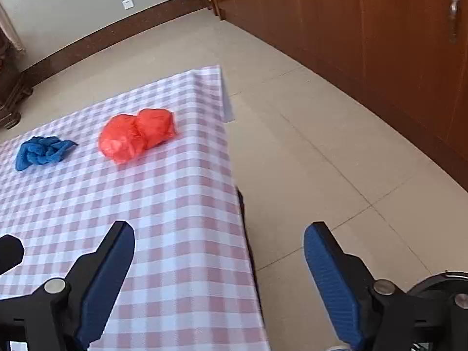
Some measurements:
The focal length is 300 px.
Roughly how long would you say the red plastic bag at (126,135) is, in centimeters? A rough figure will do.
11 centimeters
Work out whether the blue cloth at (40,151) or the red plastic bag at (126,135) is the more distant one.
The blue cloth
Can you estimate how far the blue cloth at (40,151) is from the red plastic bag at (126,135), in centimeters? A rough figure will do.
20 centimeters
